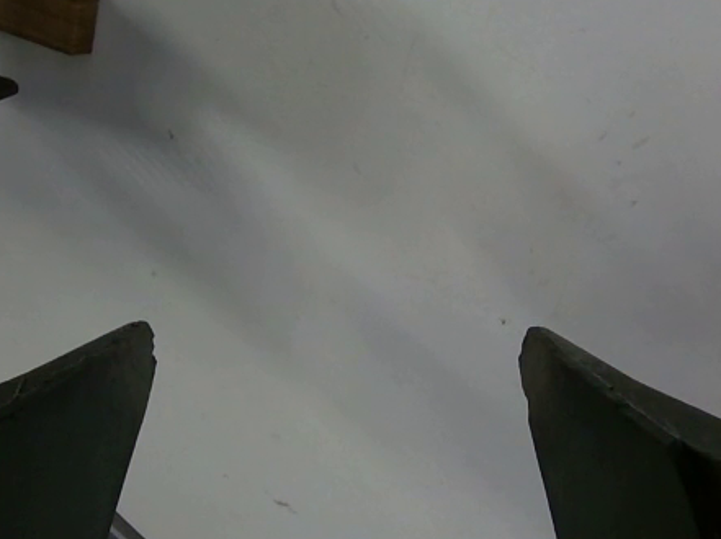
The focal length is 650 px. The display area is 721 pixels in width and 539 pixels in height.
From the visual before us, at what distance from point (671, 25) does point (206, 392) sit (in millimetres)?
257

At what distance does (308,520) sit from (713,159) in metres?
0.255

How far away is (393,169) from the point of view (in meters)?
0.260

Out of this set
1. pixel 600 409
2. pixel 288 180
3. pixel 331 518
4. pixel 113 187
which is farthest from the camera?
pixel 331 518

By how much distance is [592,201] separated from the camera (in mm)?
247

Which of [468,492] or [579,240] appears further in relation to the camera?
[468,492]

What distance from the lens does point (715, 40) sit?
21.8 centimetres

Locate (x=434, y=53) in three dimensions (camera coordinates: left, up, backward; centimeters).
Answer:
(-2.8, 8.2, -24.0)

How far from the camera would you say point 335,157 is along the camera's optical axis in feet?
0.865

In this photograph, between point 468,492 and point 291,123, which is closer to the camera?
point 291,123

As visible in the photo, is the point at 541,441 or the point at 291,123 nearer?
the point at 541,441

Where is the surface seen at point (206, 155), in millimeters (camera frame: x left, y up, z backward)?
(66, 49, -276)

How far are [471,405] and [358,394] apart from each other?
0.172ft

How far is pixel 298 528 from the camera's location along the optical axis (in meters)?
0.341

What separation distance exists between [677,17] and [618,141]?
1.80 inches

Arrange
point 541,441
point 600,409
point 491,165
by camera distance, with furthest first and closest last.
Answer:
point 491,165, point 541,441, point 600,409

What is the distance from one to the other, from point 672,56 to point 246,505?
0.953 feet

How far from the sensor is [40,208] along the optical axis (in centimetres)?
30.6

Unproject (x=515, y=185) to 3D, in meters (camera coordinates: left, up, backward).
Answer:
(-0.061, 0.033, -0.251)

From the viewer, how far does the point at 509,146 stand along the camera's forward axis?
247 millimetres

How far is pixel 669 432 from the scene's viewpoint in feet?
0.279

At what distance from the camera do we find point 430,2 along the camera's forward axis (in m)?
0.234

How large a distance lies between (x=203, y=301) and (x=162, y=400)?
66 millimetres
